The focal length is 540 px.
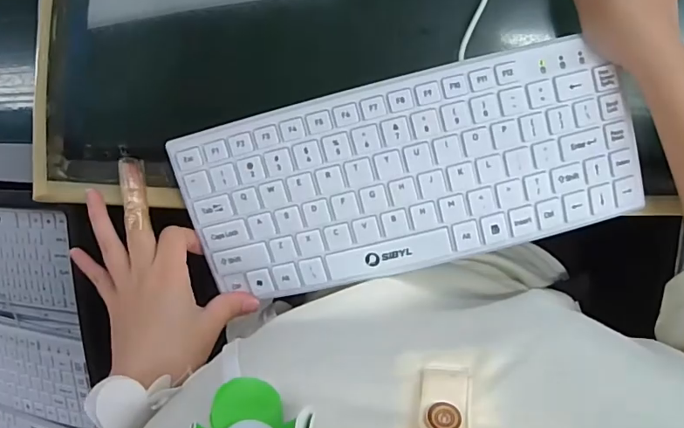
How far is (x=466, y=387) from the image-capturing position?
0.22 metres

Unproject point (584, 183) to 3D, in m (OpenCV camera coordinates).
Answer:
(0.158, -0.018, 0.327)

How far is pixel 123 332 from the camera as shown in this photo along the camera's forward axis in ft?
1.04

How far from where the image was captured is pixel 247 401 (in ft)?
0.75

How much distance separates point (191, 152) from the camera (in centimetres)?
34.1

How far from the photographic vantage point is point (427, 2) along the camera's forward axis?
38.2 cm

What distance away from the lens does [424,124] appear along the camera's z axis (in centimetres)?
32.6

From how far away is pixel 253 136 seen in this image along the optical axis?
335 millimetres

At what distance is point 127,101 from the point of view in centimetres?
37.0

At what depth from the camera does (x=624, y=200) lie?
32.9 centimetres
